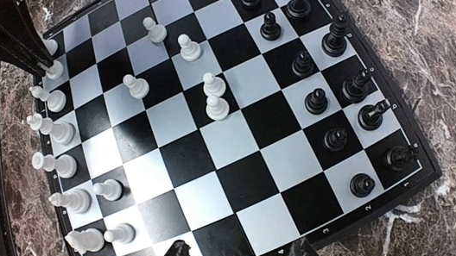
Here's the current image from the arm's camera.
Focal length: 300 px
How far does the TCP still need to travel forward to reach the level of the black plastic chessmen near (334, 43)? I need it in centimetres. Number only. 13.6
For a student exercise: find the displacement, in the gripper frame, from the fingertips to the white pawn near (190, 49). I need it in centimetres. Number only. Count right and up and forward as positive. (-3.7, +3.1, +14.9)
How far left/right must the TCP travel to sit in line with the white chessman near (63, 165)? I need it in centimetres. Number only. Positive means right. -13.8
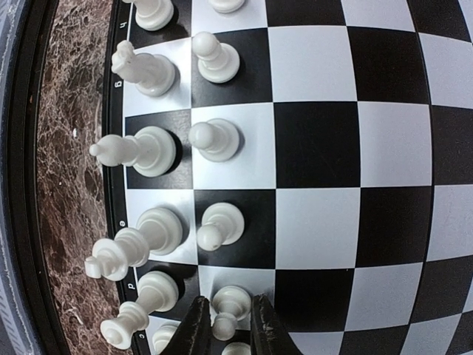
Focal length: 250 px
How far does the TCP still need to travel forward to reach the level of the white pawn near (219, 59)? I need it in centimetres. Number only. 2.9
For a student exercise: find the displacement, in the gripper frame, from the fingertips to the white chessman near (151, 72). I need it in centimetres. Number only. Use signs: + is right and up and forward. (-2.9, +8.6, +2.9)
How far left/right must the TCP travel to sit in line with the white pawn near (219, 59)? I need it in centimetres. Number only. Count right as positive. -0.4
